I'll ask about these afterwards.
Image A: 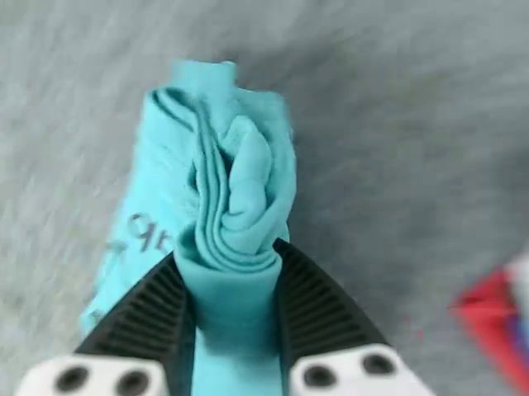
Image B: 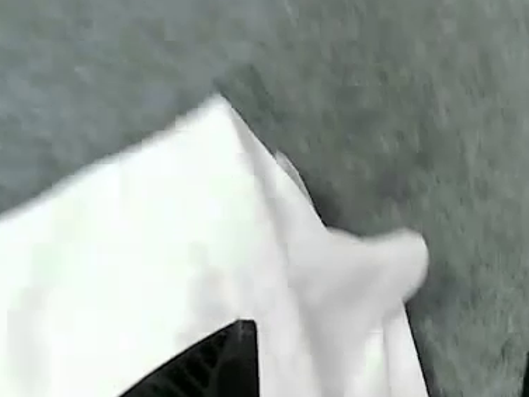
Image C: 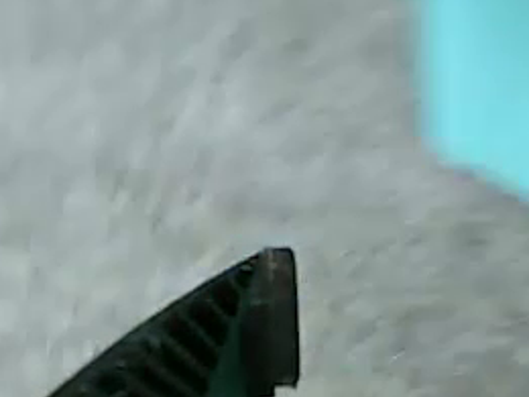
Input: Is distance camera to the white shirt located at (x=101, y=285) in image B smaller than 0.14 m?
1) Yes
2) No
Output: 2
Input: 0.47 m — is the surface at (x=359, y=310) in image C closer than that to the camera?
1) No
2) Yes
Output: 2
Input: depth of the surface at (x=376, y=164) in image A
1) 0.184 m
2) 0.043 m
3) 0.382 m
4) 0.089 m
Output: 1
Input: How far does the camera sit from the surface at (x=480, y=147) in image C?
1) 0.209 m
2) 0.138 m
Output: 1
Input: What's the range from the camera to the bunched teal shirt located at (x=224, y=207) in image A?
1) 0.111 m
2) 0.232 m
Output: 1
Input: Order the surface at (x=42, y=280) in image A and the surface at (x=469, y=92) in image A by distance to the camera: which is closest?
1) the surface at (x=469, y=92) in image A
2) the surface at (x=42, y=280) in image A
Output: 1
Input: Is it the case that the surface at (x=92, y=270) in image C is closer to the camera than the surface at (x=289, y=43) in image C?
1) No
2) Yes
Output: 1
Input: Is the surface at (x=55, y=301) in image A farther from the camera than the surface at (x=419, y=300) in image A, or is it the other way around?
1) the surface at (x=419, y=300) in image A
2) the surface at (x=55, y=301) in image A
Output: 2
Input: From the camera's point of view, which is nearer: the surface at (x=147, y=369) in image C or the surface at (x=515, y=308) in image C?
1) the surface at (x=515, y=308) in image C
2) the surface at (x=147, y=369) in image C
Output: 2
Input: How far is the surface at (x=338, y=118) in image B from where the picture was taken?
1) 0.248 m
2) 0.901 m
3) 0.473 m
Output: 1
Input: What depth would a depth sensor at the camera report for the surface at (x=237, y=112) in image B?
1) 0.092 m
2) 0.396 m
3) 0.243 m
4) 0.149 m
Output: 3
